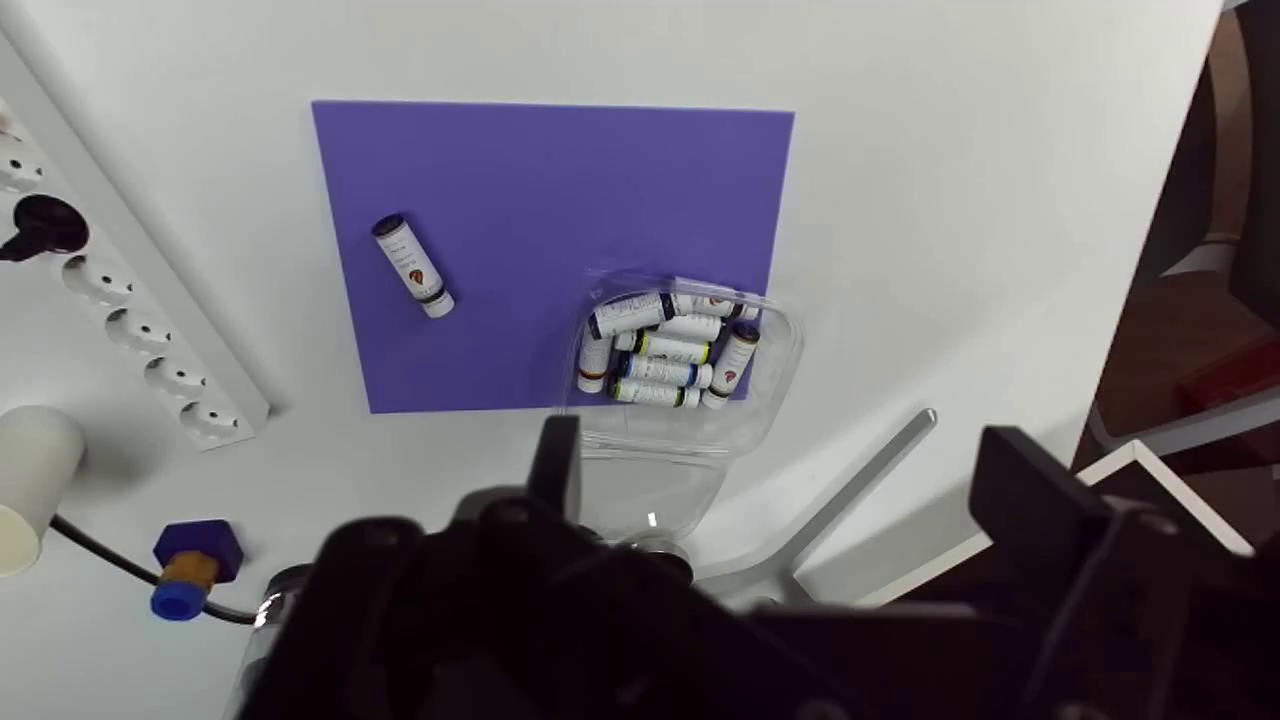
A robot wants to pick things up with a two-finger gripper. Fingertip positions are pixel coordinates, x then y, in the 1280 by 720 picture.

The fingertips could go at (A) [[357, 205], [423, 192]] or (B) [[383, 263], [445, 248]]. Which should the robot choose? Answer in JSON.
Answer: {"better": "B", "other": "misses"}

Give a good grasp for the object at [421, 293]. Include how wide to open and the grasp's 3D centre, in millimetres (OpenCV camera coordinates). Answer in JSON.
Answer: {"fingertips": [[391, 273], [445, 251]], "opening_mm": 44, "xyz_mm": [-167, -74, 539]}

